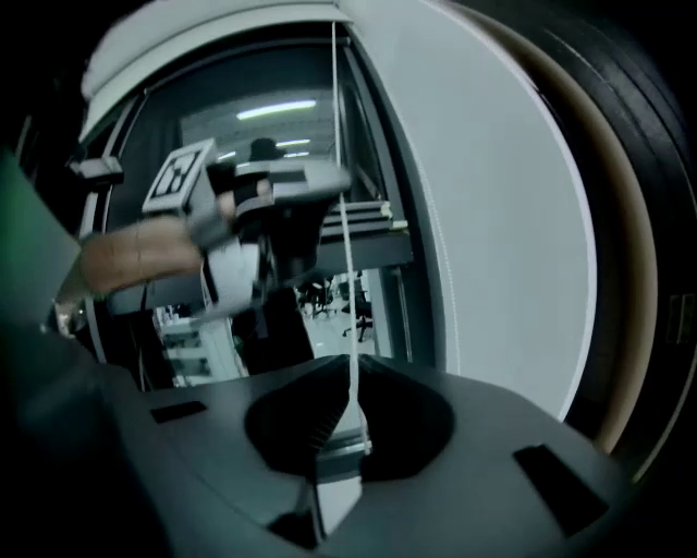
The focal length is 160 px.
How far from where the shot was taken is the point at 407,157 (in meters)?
0.29

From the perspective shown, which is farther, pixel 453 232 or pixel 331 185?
pixel 453 232

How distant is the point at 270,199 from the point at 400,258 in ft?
0.92

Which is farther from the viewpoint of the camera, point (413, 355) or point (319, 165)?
point (413, 355)

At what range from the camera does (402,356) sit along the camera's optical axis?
1.579 ft

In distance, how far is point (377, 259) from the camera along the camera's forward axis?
1.076 ft

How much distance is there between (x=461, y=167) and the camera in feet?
0.66

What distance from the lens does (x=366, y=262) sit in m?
0.32

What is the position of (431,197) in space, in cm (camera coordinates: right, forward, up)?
(15.9, 28.3, 15.3)

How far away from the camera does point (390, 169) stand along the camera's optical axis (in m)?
0.31

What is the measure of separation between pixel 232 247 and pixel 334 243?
0.21m

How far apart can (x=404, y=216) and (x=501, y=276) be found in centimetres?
21.2

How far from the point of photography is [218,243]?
10.4 cm

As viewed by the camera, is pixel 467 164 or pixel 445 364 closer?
pixel 467 164

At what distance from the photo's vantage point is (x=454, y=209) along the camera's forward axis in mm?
239

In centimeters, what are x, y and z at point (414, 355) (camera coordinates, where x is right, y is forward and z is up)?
(17.7, 41.2, -21.9)

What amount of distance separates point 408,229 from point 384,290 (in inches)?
9.40
